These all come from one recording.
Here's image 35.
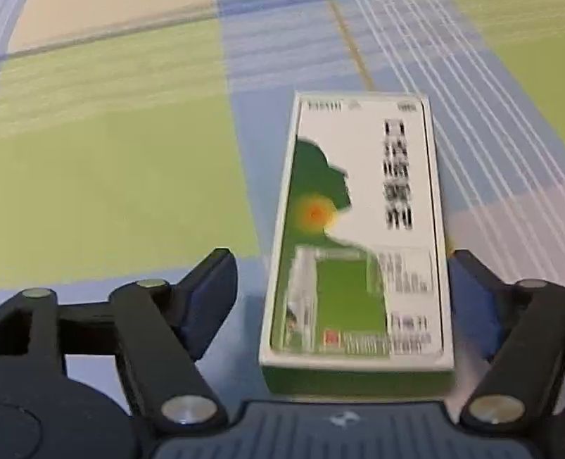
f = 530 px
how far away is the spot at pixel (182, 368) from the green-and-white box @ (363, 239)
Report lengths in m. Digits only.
0.092
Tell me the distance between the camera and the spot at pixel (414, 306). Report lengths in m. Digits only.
0.144
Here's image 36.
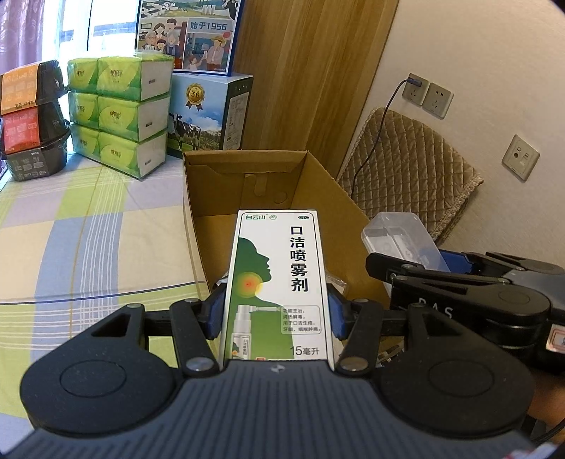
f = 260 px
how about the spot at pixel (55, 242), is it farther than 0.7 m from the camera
nope
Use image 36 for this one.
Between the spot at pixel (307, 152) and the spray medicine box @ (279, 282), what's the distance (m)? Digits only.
0.341
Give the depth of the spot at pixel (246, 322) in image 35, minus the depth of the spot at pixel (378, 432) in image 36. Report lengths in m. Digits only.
0.150
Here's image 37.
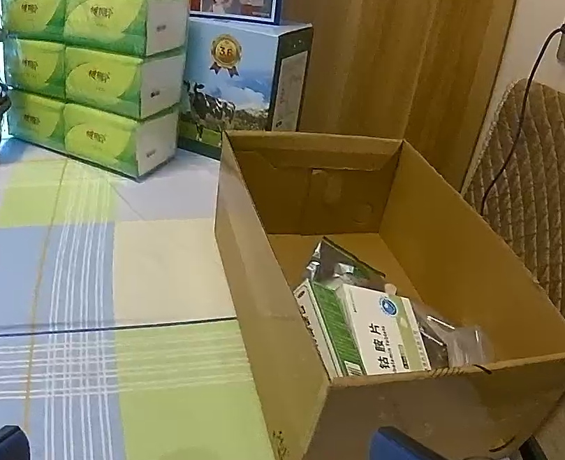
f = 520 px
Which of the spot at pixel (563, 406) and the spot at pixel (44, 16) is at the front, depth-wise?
spot at pixel (44, 16)
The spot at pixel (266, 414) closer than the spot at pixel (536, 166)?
yep
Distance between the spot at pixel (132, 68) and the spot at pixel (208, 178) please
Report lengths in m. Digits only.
0.185
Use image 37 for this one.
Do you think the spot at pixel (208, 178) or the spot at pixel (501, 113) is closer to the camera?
spot at pixel (208, 178)
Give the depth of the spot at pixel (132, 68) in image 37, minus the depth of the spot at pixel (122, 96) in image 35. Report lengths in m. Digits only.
0.326
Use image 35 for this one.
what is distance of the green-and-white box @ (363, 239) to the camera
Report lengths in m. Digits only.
0.158
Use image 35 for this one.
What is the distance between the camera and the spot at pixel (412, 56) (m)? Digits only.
0.261
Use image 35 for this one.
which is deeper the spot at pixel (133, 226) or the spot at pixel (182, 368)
spot at pixel (133, 226)
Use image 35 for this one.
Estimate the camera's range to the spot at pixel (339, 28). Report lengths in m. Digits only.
0.277
